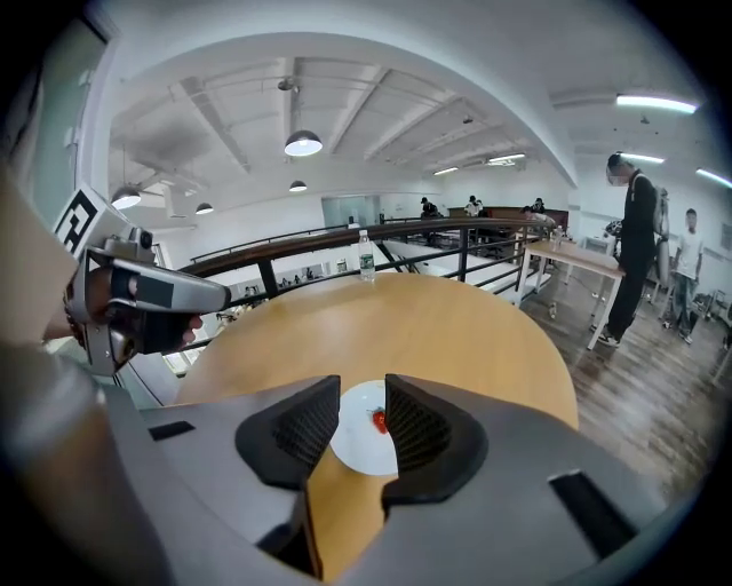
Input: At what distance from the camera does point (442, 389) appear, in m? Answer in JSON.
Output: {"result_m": 0.073}
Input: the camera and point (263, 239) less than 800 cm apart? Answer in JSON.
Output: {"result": true}
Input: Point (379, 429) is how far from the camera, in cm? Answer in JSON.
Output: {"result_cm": 22.1}
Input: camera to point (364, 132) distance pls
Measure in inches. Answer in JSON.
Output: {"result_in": 147.1}
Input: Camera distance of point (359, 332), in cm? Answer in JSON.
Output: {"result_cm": 46.6}
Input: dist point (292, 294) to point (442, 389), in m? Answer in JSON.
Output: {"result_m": 0.800}
